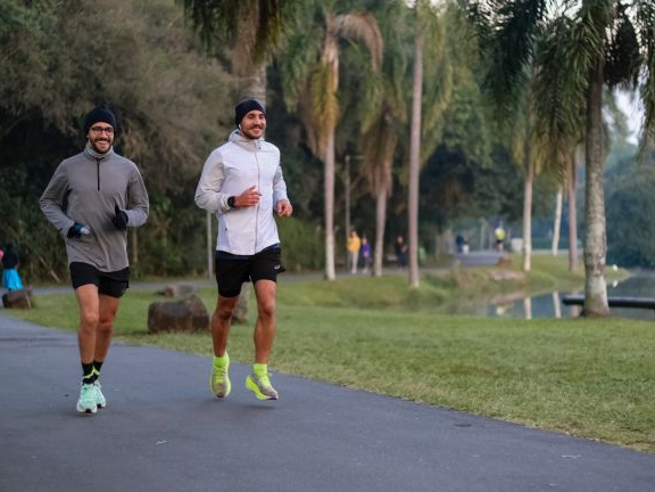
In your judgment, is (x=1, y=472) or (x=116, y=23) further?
(x=116, y=23)

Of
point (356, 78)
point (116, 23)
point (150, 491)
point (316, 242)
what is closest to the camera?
point (150, 491)

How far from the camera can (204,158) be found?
137 feet

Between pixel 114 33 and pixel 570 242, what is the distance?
39.8m

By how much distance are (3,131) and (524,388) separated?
29.6 meters

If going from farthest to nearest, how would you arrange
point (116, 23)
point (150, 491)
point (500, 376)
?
1. point (116, 23)
2. point (500, 376)
3. point (150, 491)

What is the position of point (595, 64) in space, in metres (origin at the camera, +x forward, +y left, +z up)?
(23.72, -4.95, 3.35)

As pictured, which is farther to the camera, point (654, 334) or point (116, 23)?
point (116, 23)

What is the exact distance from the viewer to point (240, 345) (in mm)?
16546

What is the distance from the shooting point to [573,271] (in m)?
68.9

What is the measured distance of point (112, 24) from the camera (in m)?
35.9

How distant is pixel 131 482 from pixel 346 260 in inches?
2333

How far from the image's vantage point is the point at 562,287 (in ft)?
201

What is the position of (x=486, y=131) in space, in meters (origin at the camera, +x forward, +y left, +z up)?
(58.66, -7.25, 5.22)

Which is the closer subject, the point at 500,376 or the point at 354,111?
the point at 500,376

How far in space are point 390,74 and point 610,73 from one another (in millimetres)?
22314

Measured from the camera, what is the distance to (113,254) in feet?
28.9

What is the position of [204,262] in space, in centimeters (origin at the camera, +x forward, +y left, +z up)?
(5096, 490, -65)

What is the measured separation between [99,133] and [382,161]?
138 feet

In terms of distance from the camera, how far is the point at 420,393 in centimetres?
1053

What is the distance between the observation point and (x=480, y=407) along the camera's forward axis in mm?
9665

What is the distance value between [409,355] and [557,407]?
5.36 m

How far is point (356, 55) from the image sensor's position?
47.3 m
